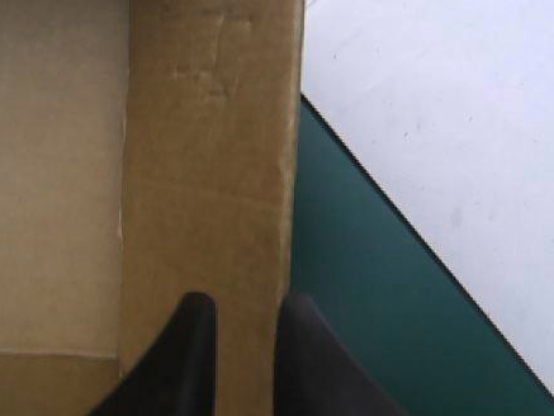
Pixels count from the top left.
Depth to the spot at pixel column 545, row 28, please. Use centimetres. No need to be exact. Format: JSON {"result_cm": 29}
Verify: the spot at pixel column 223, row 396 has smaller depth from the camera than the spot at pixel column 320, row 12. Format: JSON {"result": true}
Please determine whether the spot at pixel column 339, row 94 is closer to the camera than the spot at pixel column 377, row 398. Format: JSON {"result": false}
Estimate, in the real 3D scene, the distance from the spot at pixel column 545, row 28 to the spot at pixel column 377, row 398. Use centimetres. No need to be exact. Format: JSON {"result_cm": 25}
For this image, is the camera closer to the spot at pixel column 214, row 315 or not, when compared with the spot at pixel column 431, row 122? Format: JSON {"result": true}
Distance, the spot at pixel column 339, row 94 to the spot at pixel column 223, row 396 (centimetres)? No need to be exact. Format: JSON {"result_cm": 17}
